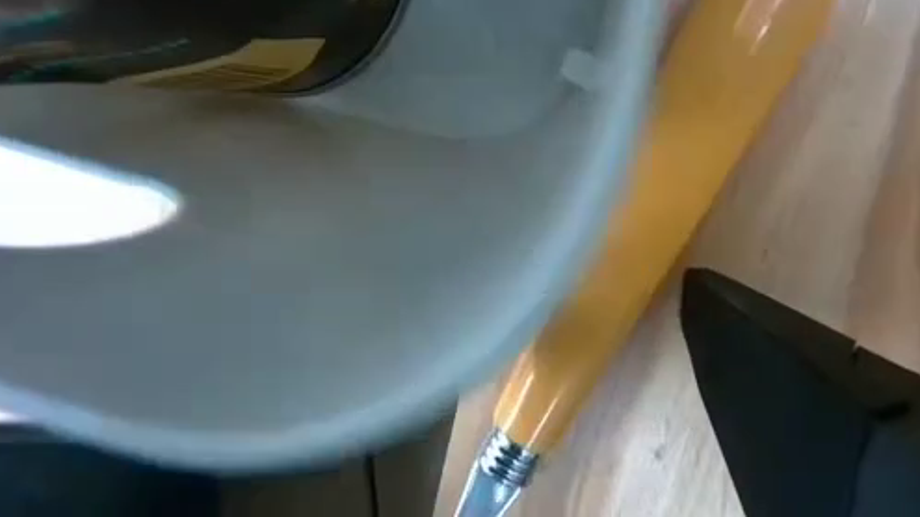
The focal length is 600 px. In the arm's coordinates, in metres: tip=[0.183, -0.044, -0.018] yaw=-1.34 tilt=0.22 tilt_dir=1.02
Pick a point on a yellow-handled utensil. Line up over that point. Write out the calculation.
Yellow-handled utensil: pixel (670, 201)
Spot straight below the gripper: (579, 293)
Gap right in the image ≈ 0.015 m
Gap up in the image ≈ 0.018 m
Image right, in the arm's axes = (cos(yaw), sin(yaw)) = (cos(-1.34), sin(-1.34)) = (0.229, -0.973)
Image up, in the arm's axes = (-sin(yaw), cos(yaw)) = (0.973, 0.229)
Move = gap right * image right + gap up * image up = 0.015 * (0.229, -0.973) + 0.018 * (0.973, 0.229) = (0.021, -0.010) m
Goal = tip + move = (0.183, -0.044) + (0.021, -0.010) = (0.204, -0.054) m
Length of the move = sqrt(0.021^2 + (-0.010)^2) = 0.023 m
Lined up already (within 0.02 m)? 0.023 >= 0.02, so no
